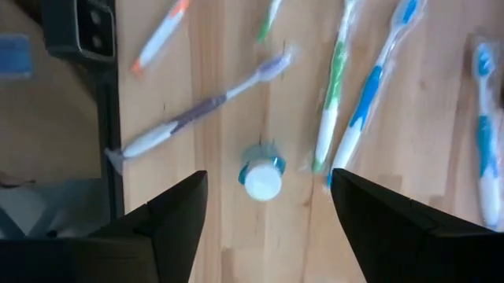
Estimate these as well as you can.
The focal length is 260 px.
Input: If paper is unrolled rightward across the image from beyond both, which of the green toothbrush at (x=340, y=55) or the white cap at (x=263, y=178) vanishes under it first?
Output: the white cap
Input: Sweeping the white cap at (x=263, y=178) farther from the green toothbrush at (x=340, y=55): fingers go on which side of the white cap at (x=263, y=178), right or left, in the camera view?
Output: right
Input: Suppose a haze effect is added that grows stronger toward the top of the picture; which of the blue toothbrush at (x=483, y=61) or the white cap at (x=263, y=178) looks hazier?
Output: the blue toothbrush
